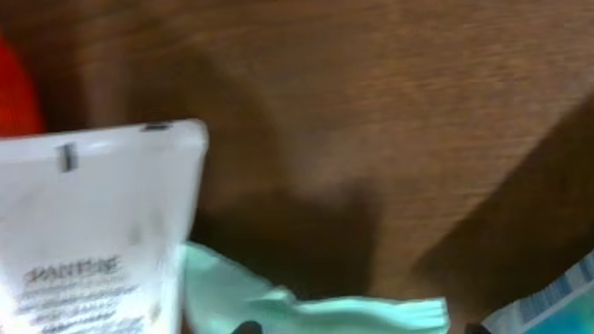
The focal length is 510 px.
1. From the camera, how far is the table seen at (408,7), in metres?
0.137 metres
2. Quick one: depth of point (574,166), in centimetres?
12.9 centimetres
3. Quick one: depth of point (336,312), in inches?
5.2 inches
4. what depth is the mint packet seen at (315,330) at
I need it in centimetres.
13.1 centimetres
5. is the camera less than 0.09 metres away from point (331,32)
no
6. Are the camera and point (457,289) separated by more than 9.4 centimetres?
yes
